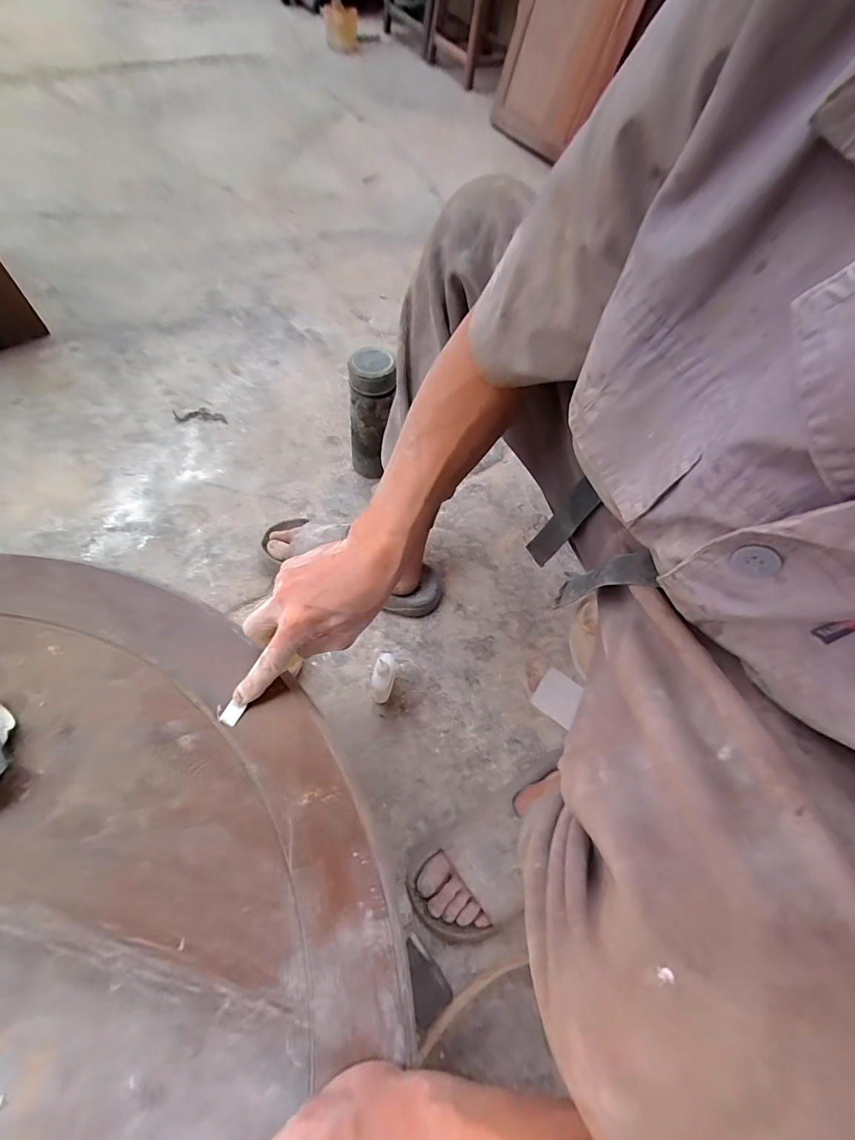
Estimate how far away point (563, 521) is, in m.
0.441
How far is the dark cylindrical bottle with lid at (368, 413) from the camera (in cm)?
70.2
